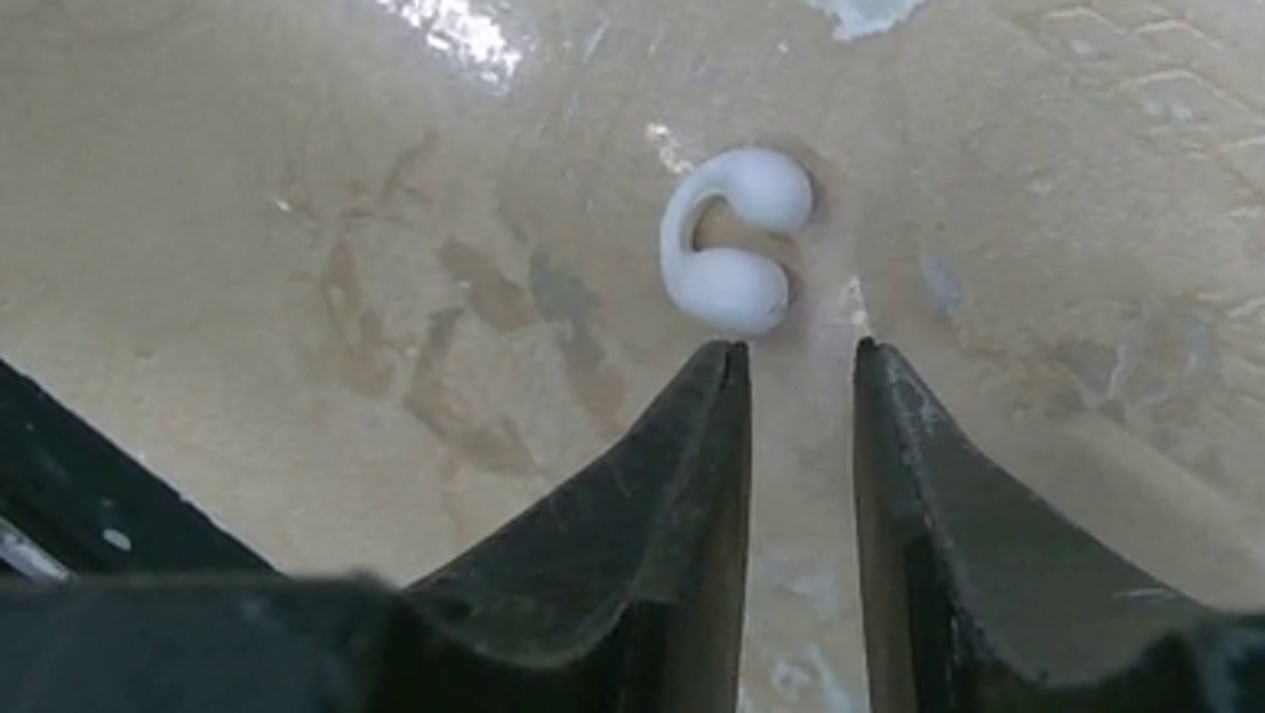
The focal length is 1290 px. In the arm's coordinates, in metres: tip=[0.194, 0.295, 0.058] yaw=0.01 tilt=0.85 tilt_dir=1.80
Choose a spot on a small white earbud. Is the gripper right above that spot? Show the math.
Small white earbud: at (737, 292)
Spot straight below the gripper: (876, 317)
Offset right in the image: about -0.021 m
Offset up in the image: about 0.004 m
Image right, in the arm's axes = (cos(yaw), sin(yaw)) = (cos(0.01), sin(0.01)) = (1.000, 0.010)
Image up, in the arm's axes = (-sin(yaw), cos(yaw)) = (-0.010, 1.000)
Move = offset right * image right + offset up * image up = -0.021 * (1.000, 0.010) + 0.004 * (-0.010, 1.000) = (-0.021, 0.004) m
Target = tip + move = (0.194, 0.295) + (-0.021, 0.004) = (0.173, 0.299) m
Length of the move = sqrt((-0.021)^2 + 0.004^2) = 0.021 m
Lined up (within 0.02 m)? 0.021 >= 0.02, so no
